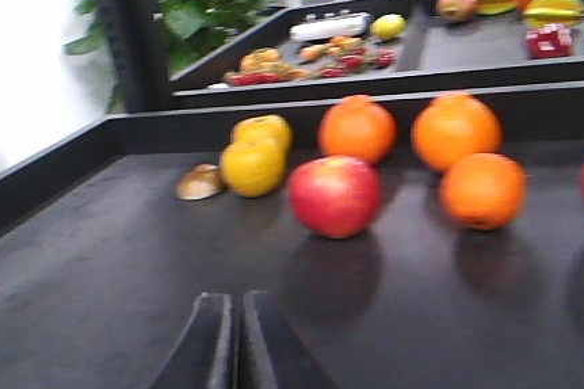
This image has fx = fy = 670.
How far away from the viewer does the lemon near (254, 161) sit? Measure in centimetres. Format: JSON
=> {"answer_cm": 86.0}
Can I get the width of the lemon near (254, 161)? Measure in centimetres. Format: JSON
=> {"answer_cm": 8.6}
